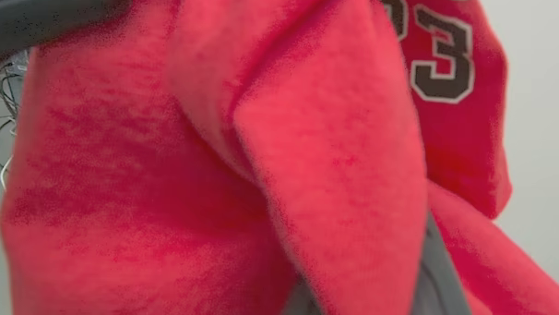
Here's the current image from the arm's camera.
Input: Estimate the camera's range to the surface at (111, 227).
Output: 10.8 cm
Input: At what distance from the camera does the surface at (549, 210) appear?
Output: 57.5 cm
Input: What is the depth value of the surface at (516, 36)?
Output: 52.2 cm
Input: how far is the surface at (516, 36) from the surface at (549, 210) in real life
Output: 24.9 cm
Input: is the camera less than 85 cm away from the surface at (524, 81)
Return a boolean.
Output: true
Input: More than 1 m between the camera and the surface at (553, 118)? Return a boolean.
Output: false
